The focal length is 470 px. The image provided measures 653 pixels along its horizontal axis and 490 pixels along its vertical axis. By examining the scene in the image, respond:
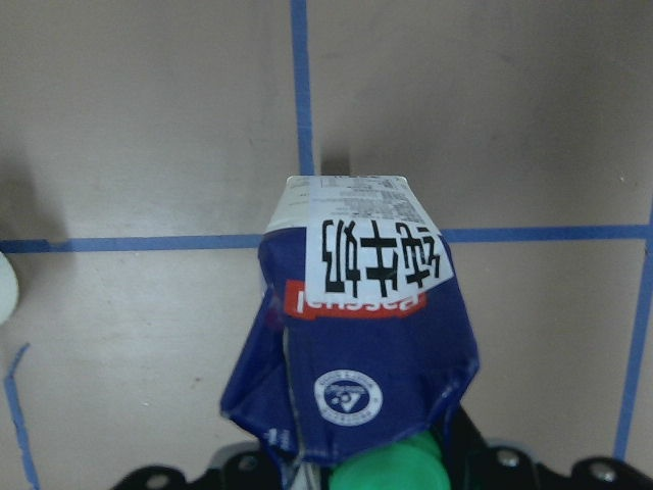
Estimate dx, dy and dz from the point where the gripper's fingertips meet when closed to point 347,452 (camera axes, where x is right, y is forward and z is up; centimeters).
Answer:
(-0.7, -4.2, 0.6)

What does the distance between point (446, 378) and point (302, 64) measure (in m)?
0.234

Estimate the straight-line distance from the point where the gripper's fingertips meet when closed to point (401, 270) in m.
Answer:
0.051

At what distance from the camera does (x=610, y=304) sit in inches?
13.39

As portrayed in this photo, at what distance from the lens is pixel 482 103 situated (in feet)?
0.996

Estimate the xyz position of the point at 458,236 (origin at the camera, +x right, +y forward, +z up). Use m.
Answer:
(0.090, 0.329, 0.006)

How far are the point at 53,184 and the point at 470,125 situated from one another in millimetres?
284

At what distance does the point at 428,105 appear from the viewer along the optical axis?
305mm

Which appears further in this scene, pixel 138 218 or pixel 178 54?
pixel 138 218

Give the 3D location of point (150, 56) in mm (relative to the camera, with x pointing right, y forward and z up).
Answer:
(-113, 301, 120)

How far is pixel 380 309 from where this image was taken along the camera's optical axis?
0.149 m

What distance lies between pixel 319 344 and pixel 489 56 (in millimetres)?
238

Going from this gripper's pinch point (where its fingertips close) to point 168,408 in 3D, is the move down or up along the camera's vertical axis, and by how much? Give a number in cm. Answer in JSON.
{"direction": "down", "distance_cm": 7.2}

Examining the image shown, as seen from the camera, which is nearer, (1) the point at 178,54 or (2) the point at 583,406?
(1) the point at 178,54

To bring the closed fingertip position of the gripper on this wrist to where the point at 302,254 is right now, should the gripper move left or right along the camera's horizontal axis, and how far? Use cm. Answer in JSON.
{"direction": "left", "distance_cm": 2.1}

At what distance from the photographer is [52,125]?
31.4cm

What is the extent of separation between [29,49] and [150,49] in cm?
7.9

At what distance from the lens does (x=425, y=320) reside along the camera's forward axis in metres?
0.144

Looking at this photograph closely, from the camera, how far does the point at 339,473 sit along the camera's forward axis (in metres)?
0.120

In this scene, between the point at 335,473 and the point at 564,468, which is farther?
the point at 564,468

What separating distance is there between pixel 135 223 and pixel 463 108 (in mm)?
235

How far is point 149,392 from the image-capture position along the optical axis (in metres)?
0.371

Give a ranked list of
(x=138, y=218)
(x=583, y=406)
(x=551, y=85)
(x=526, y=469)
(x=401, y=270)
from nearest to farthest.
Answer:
(x=526, y=469), (x=401, y=270), (x=551, y=85), (x=138, y=218), (x=583, y=406)

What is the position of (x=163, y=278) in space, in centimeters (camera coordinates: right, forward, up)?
(-11.9, 34.4, -2.4)

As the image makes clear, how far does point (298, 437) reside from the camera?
0.122 metres

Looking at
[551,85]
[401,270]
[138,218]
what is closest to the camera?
[401,270]

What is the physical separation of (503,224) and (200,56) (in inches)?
8.98
